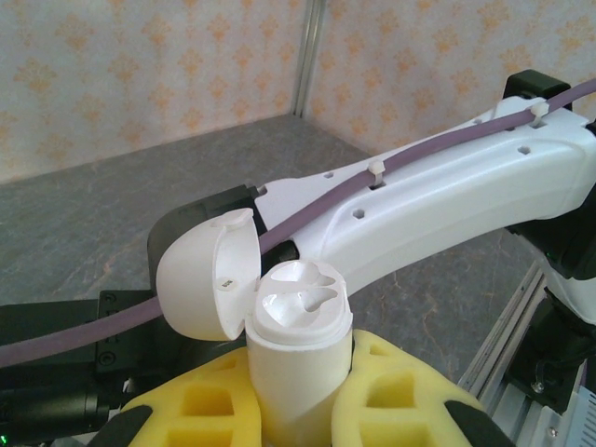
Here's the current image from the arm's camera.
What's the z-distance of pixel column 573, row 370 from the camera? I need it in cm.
48.1 centimeters
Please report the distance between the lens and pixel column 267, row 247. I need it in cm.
15.8 centimeters
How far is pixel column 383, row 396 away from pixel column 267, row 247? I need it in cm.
9.6 centimeters
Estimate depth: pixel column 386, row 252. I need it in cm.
17.7 centimeters
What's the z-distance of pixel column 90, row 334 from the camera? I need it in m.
0.151 meters
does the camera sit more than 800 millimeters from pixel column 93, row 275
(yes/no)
no
